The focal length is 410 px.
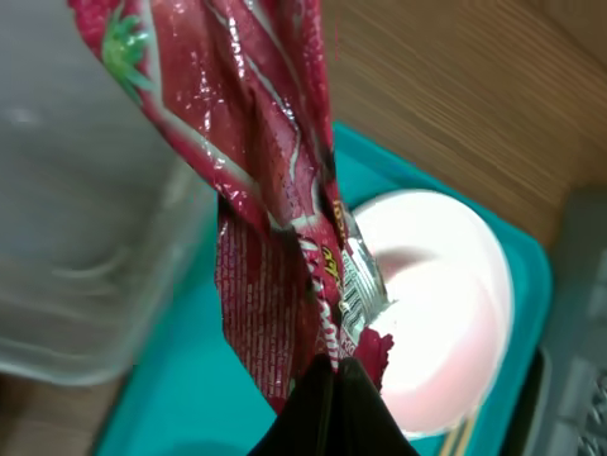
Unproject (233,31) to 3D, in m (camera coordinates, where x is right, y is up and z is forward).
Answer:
(-0.014, 0.039, 0.082)

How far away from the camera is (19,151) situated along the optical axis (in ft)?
0.788

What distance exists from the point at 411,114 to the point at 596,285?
0.213 meters

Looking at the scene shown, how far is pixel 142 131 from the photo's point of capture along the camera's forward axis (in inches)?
10.24

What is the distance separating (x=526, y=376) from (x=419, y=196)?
0.199 metres

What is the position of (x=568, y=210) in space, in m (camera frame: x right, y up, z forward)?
(0.256, 0.017, 0.375)

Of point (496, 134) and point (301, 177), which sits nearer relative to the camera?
point (301, 177)

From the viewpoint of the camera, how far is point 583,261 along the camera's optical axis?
1.128 ft

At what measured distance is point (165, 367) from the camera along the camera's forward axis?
0.266m

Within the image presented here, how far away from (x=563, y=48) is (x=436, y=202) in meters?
0.232

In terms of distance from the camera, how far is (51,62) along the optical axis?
0.801 ft

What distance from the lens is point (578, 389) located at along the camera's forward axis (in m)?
0.312

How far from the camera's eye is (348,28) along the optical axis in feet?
1.009

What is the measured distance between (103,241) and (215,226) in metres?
0.066

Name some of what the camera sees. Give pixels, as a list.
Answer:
- red wrapper (273, 190)

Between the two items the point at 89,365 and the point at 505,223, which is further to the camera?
the point at 505,223

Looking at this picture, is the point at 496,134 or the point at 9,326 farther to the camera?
the point at 496,134

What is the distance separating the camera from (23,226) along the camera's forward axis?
0.793 ft
